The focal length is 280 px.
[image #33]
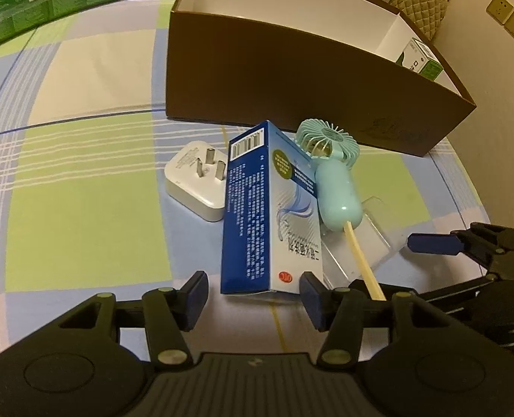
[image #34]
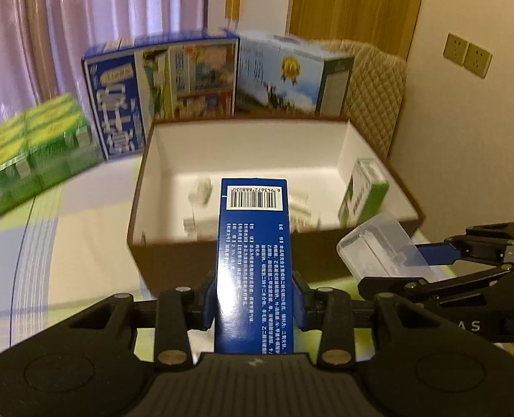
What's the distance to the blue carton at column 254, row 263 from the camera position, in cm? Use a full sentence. From where the picture was taken, the blue carton at column 254, row 263 is about 13.6 centimeters away.
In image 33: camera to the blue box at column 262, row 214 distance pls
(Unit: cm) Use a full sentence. The blue box at column 262, row 214 lies at roughly 16.4 centimeters from the camera.
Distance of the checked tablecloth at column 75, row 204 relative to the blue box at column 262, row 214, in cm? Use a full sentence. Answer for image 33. Going straight from the blue box at column 262, row 214 to the checked tablecloth at column 75, row 204 covers 16.1 centimeters.
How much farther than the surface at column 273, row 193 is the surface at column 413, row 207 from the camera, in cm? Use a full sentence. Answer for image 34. The depth gap between the surface at column 273, row 193 and the farther surface at column 413, row 207 is 16.5 centimeters.
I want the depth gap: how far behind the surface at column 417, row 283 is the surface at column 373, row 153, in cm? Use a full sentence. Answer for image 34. Relative to the camera, the surface at column 373, row 153 is deeper than the surface at column 417, row 283 by 26.3 centimeters.
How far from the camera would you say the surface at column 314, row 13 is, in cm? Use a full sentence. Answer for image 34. The surface at column 314, row 13 has a depth from the camera of 58.1 centimeters.
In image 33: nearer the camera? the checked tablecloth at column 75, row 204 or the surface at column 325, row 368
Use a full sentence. Between the checked tablecloth at column 75, row 204 and the surface at column 325, row 368, the lens is nearest to the surface at column 325, row 368.
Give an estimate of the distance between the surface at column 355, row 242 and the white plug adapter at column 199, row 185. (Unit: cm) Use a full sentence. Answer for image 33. The 3D distance between the surface at column 355, row 242 and the white plug adapter at column 199, row 185 comes to 12.0 centimeters.
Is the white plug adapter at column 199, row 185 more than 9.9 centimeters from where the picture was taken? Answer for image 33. yep
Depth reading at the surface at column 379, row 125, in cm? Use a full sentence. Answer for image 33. The distance from the camera to the surface at column 379, row 125 is 28.6 centimeters.
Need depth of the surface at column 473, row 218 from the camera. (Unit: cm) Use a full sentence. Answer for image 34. The distance between the camera and the surface at column 473, row 218 comes out to 71.8 centimeters.
